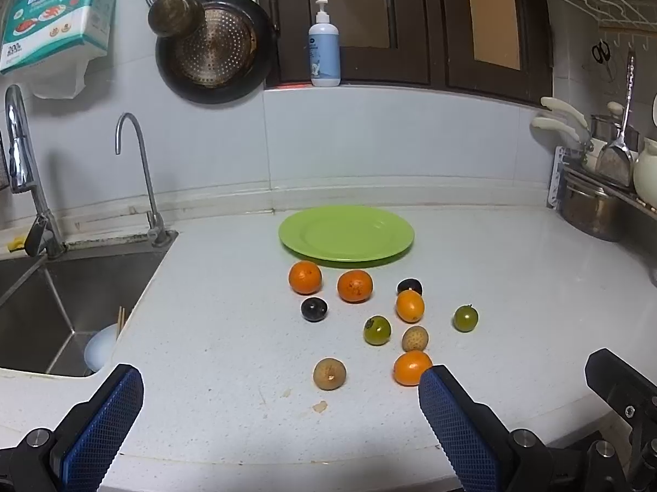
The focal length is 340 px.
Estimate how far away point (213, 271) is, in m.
0.471
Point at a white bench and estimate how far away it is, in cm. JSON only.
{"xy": [231, 338], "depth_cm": 34.4}
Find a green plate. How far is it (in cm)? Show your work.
Position in the image: (346, 235)
Edge pixels: (278, 237), (414, 237)
Span in the image = 414 - 278 = 136 px
Actual span ≈ 21.0 cm
Depth = focal length · actual span / span in the image = 340 · 21.0 / 136 = 52.5 cm
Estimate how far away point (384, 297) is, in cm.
38.7
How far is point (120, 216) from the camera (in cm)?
65.6
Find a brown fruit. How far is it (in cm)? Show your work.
Position in the image: (329, 372)
Edge pixels: (312, 374), (346, 374)
Span in the image = 346 - 312 = 34 px
Actual span ≈ 2.9 cm
Depth = focal length · actual span / span in the image = 340 · 2.9 / 34 = 29.0 cm
